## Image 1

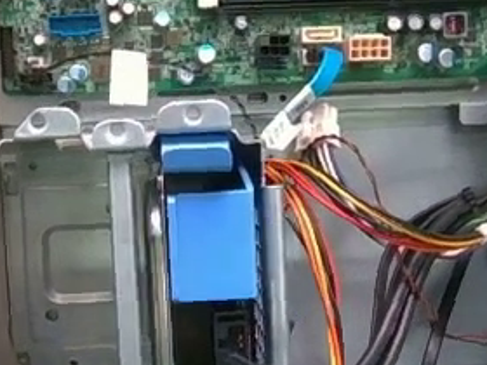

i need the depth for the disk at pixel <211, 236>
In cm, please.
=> 16.8 cm
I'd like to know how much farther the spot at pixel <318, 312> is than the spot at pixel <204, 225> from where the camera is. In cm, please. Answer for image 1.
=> 16.5 cm
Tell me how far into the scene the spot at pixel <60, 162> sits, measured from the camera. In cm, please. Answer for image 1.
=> 31.5 cm
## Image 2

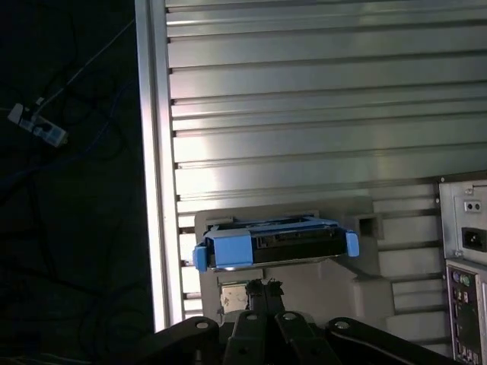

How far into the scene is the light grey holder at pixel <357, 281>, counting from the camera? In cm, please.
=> 22.7 cm
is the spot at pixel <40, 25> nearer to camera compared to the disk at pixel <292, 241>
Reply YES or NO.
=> NO
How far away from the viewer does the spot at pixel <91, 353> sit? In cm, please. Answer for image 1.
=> 32.4 cm
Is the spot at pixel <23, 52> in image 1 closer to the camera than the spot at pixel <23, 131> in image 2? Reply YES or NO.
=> YES
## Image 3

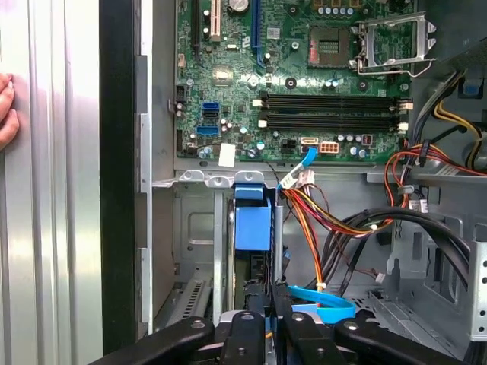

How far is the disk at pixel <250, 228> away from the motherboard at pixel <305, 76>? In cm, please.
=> 20.1 cm
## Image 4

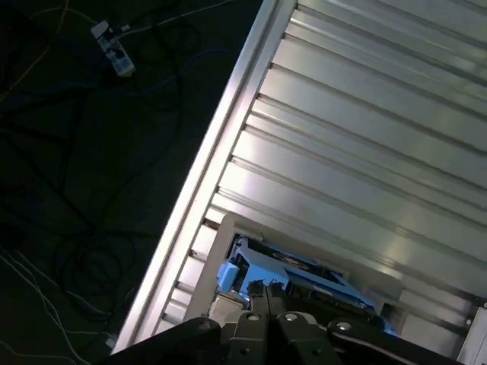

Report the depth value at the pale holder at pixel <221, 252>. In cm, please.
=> 33.6 cm
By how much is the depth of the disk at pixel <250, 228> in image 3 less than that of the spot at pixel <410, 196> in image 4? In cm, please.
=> 16.0 cm
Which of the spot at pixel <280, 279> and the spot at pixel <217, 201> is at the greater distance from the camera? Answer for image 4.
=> the spot at pixel <217, 201>
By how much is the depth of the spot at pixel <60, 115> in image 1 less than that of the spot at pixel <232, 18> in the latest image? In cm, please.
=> 100.5 cm
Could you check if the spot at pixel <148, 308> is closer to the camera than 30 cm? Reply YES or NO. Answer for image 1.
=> YES
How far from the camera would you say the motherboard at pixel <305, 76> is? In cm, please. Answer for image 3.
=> 31.4 cm
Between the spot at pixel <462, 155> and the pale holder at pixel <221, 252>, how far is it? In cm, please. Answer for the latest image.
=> 29.9 cm
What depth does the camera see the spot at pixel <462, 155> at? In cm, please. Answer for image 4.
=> 34.4 cm
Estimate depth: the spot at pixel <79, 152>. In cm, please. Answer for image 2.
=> 114.2 cm
